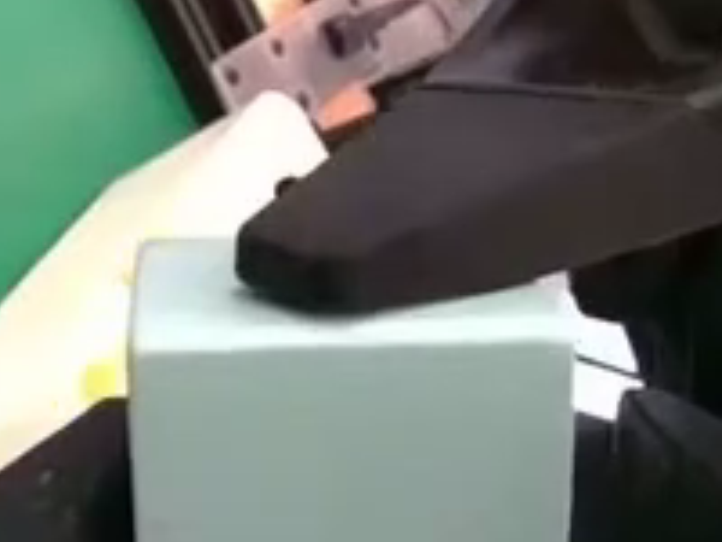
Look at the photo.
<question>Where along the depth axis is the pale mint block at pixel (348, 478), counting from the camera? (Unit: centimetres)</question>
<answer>8.5 cm</answer>
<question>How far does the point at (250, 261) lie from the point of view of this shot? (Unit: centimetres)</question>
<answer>8.8 cm</answer>
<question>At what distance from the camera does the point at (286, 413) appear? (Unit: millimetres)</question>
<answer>83 mm</answer>
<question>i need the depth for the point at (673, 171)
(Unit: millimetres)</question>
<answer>98 mm</answer>
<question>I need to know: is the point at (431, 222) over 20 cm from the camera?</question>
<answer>no</answer>
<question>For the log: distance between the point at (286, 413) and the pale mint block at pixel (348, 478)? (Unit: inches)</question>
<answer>0.3 in</answer>
